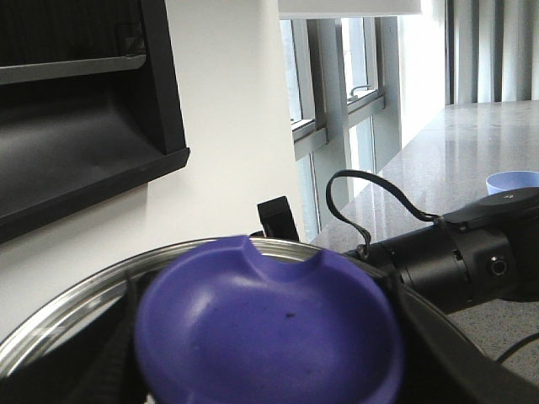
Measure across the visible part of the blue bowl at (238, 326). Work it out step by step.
Actual size ≈ 5.7 cm
Opposite edges: (136, 320), (396, 320)
Size in pixels = 396 - 136 = 260 px
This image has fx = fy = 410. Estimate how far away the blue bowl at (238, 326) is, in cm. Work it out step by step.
Depth = focal length × actual size / size in pixels = 410 × 5.7 / 260 = 9.0 cm
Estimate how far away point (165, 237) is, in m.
0.561
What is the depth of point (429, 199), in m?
1.083
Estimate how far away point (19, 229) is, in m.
0.330
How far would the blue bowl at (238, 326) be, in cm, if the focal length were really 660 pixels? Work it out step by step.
Depth = focal length × actual size / size in pixels = 660 × 5.7 / 260 = 14.5 cm
